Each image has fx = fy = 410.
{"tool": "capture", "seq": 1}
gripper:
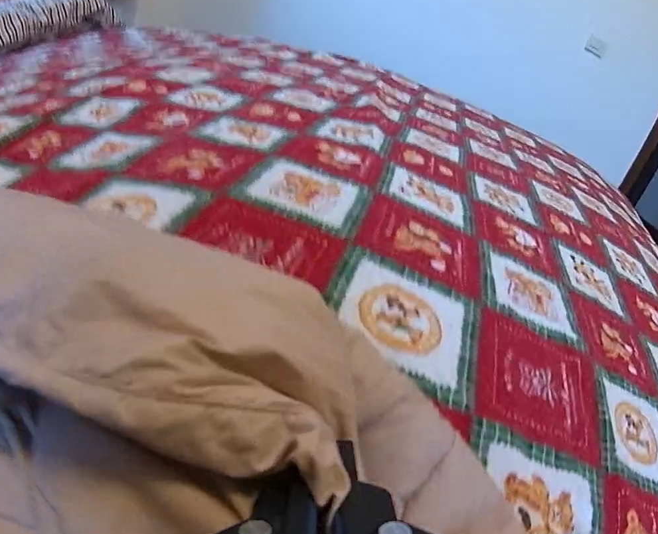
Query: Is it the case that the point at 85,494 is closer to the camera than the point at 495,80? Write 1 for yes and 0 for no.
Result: 1
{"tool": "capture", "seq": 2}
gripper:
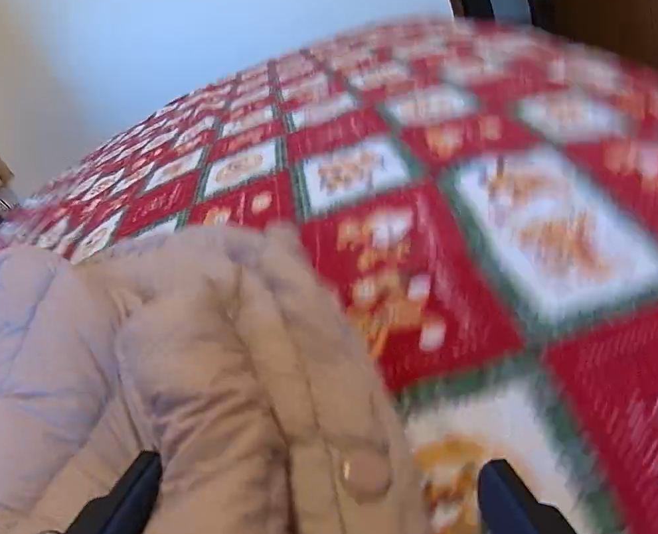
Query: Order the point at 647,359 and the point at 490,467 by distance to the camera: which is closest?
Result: point at 490,467
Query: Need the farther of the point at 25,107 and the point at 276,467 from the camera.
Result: point at 25,107
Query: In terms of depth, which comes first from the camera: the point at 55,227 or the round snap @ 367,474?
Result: round snap @ 367,474
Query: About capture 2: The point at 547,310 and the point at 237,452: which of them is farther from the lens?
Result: point at 547,310
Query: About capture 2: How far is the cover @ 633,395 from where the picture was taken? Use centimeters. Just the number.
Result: 10.6
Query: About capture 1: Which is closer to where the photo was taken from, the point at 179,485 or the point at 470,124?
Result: point at 179,485
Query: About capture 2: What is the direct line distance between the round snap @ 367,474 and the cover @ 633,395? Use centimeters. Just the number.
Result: 9.6
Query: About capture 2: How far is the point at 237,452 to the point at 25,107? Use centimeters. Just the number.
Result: 237.5
